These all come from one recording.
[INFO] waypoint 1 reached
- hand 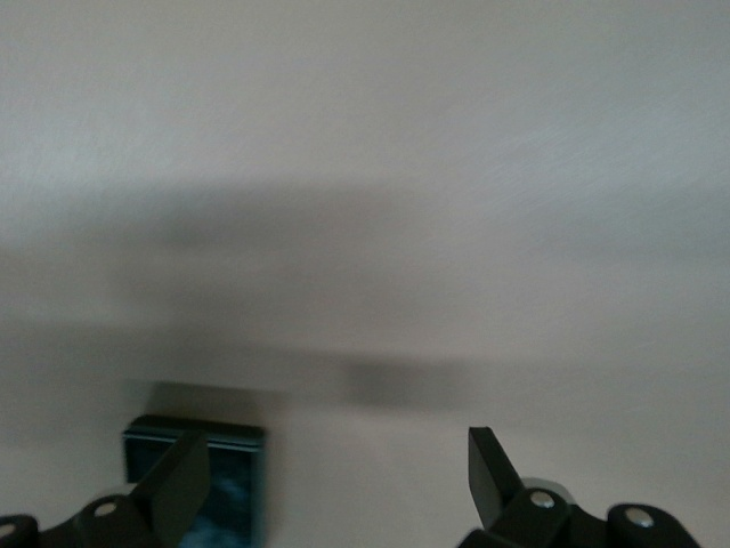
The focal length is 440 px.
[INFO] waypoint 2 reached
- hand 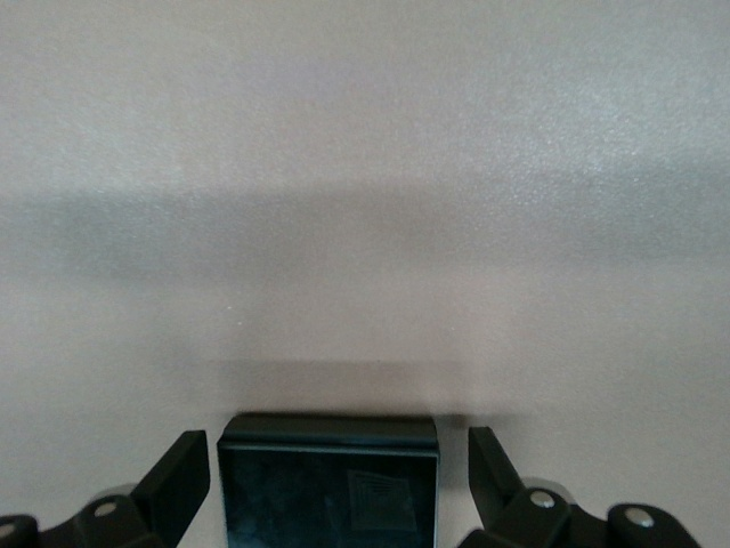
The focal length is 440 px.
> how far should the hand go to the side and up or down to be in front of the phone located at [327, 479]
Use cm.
left 0.2 cm, down 0.3 cm
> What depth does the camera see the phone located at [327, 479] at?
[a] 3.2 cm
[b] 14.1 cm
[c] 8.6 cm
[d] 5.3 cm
b
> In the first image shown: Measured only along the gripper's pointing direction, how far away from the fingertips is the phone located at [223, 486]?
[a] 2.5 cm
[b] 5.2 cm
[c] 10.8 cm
b
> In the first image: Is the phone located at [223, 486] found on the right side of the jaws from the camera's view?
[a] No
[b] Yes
a
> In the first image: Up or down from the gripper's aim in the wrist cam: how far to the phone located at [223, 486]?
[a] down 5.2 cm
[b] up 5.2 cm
a
